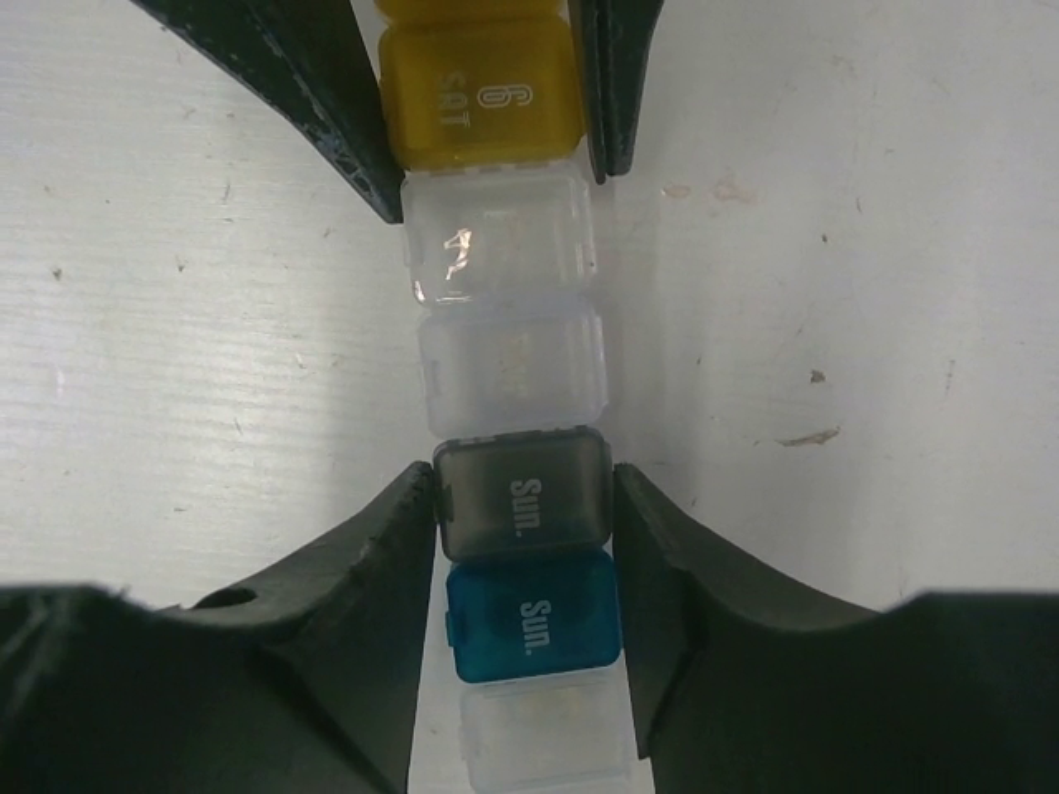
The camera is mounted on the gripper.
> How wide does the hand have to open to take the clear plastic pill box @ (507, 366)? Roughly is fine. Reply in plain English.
In reality, the clear plastic pill box @ (507, 366) is 1 in wide.
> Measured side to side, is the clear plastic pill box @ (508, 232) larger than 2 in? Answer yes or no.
No.
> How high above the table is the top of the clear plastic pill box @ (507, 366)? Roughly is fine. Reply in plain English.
Measured up from the table, the highest point of the clear plastic pill box @ (507, 366) is at 1 in.
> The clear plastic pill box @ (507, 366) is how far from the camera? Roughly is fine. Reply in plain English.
Relative to the camera, the clear plastic pill box @ (507, 366) sits at a depth of 5 in.
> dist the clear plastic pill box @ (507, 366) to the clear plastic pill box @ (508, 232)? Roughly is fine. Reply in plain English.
The estimated distance from the clear plastic pill box @ (508, 232) to the clear plastic pill box @ (507, 366) is 1 in.
